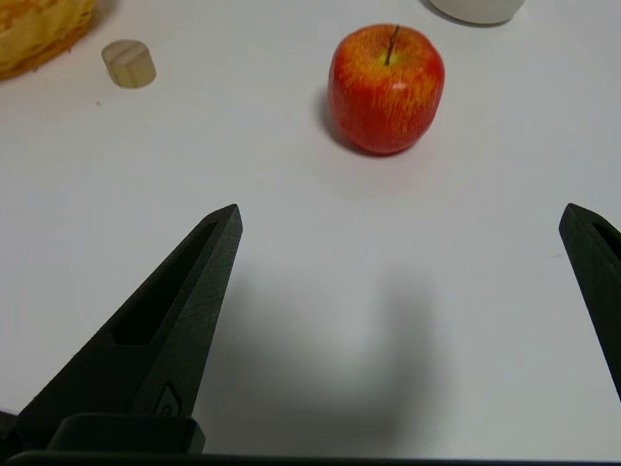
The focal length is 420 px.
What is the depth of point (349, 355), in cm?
22.5
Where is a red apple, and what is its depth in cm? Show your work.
Location: (386, 87)
Edges: (329, 75), (439, 103)
Size in the image = sqrt((439 - 329)^2 + (103 - 75)^2) = 114 px
Real size ≈ 7.4 cm
Distance from the camera = focal length * real size / size in the image = 420 * 7.4 / 114 = 27.3 cm
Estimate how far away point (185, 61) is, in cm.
34.7
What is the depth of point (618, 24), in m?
0.478
